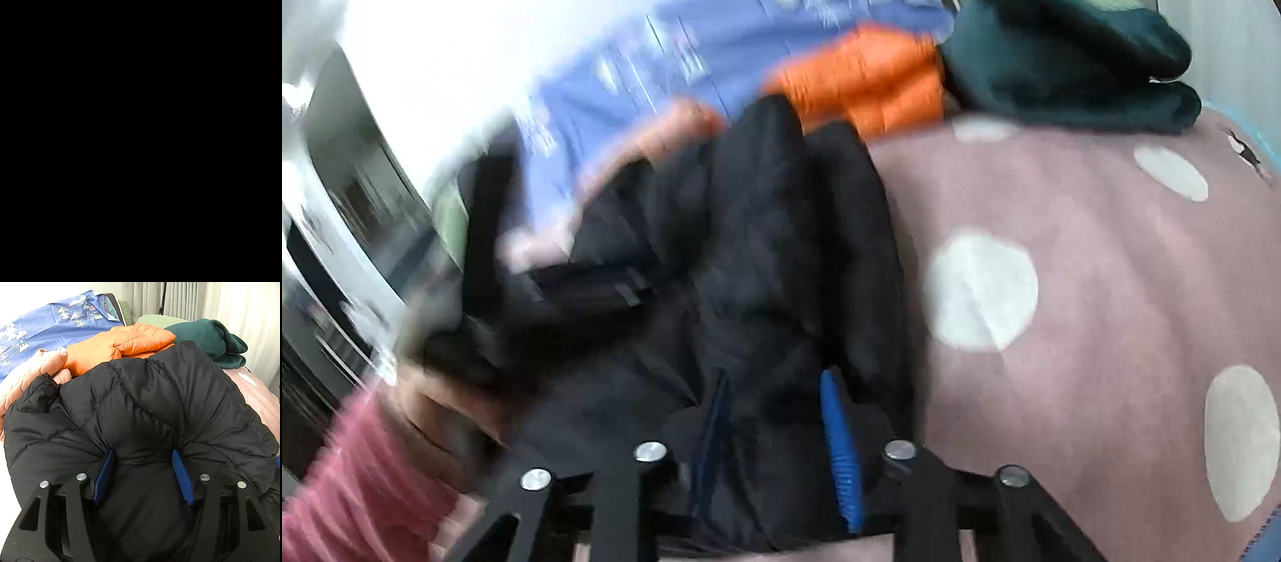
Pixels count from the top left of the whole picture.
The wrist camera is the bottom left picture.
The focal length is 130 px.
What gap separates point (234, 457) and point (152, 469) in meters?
0.091

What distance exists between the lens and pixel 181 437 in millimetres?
128

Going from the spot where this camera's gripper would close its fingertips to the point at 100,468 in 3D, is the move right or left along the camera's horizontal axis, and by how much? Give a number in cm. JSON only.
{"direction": "left", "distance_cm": 3.0}

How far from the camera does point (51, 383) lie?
0.458 feet

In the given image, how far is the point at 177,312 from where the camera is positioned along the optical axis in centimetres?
79.6

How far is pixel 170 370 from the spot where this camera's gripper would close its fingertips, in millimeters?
93

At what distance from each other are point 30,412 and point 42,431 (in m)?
0.033

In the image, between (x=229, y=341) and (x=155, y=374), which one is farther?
(x=229, y=341)

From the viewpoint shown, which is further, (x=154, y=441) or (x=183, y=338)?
(x=183, y=338)

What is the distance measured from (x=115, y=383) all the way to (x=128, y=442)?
5.8 centimetres

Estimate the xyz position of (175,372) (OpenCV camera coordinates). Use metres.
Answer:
(0.038, -0.054, 0.133)

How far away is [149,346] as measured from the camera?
24.9 centimetres

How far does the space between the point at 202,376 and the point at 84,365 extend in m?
0.217

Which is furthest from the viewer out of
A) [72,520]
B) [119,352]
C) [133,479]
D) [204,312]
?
[204,312]

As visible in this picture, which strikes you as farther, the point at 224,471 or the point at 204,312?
the point at 204,312

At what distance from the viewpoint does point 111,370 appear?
0.427ft

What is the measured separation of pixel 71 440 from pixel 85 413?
0.100ft

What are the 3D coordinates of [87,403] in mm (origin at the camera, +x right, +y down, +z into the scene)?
(-53, -19, 124)

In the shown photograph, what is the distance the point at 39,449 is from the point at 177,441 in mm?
140

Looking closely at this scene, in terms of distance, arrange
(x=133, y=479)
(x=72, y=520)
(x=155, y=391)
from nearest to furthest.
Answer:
(x=72, y=520)
(x=133, y=479)
(x=155, y=391)

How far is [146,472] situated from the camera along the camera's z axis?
0.110 m

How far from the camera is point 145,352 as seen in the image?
0.261 metres

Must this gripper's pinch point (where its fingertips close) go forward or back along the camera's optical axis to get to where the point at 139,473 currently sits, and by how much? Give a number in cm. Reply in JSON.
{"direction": "back", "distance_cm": 2.2}

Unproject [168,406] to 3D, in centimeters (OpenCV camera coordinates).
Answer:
(2.7, -1.5, 12.3)

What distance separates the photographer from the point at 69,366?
0.883 ft

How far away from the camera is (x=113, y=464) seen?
107 millimetres

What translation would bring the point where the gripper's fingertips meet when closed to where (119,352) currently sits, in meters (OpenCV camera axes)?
(-0.040, -0.157, 0.082)
